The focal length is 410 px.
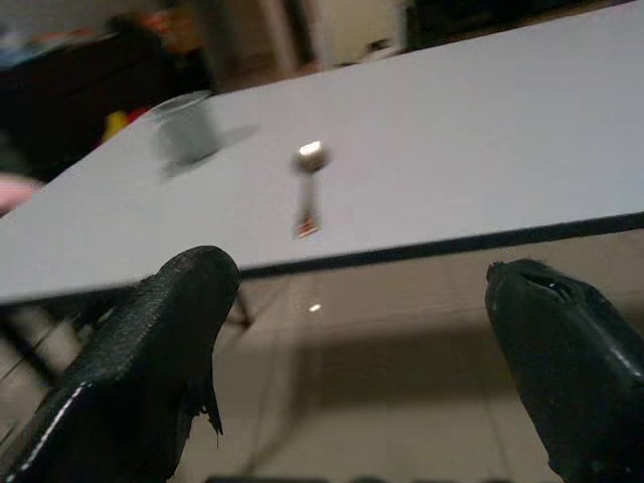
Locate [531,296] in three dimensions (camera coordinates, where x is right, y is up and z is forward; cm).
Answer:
(4.0, -1.0, 8.0)

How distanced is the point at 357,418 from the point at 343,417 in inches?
1.29

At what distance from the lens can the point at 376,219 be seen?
0.336 meters

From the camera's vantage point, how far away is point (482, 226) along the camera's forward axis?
296 mm

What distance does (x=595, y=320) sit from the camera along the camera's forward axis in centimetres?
6.7

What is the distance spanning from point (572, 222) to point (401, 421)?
29.10 inches

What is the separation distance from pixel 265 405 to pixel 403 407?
13.15 inches

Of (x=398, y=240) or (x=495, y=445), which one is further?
(x=495, y=445)

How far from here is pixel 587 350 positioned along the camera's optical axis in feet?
0.217

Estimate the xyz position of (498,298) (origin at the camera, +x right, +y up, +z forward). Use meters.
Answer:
(0.040, -0.013, 0.094)

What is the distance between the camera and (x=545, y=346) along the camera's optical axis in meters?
0.077

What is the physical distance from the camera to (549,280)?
0.079 metres

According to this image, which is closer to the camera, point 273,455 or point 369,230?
point 369,230

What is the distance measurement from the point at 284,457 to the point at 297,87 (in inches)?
29.95

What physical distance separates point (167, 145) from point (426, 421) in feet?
2.463

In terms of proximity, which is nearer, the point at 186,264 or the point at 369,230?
the point at 186,264

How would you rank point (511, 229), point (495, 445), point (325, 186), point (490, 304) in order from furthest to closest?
point (495, 445), point (325, 186), point (511, 229), point (490, 304)

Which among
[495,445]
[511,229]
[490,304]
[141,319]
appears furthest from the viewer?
[495,445]

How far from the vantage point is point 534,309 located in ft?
0.260

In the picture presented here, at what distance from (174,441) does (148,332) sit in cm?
2.1

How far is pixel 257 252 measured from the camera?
337mm

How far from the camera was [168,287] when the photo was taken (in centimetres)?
7.5

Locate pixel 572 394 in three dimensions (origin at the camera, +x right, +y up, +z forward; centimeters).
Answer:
(4.2, -2.6, 7.0)
